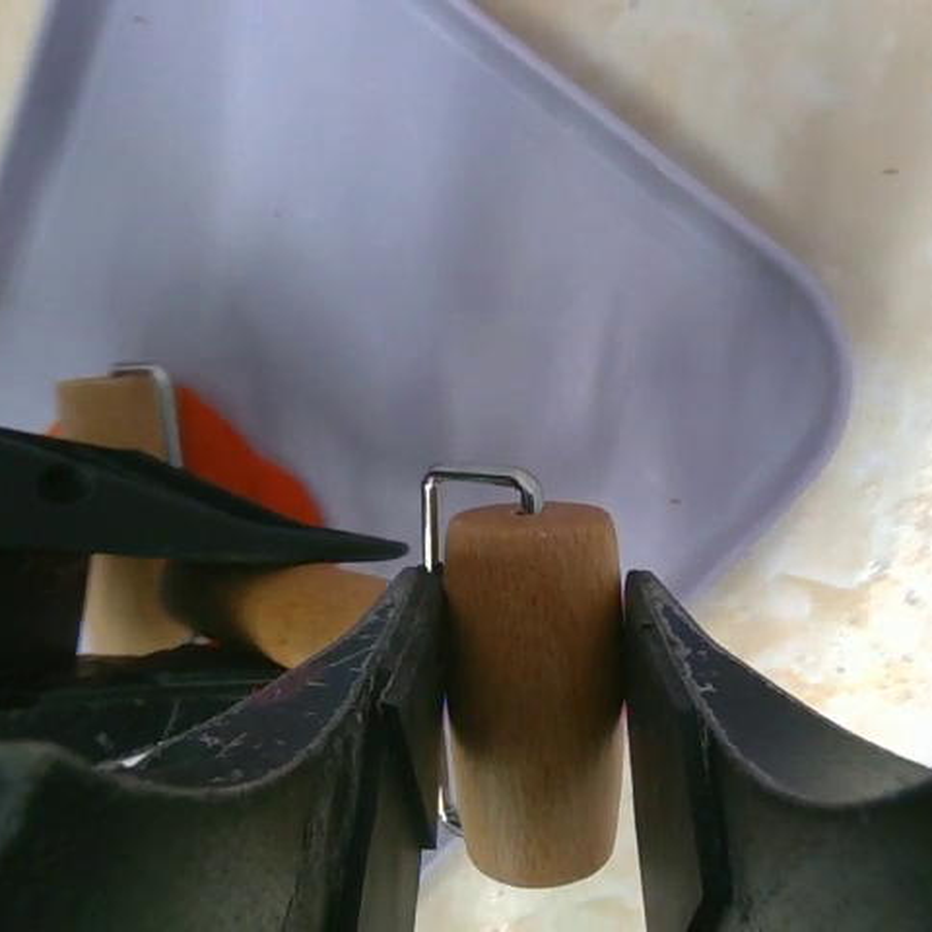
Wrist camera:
Does the rolling pin at (160,600) appear to the left or to the right of the wooden handle at (531,564) in the frame?
(1) right
(2) left
-> (2) left
to bring the wooden handle at (531,564) to the rolling pin at (160,600), closer to camera or farther from camera?
(1) closer
(2) farther
-> (2) farther
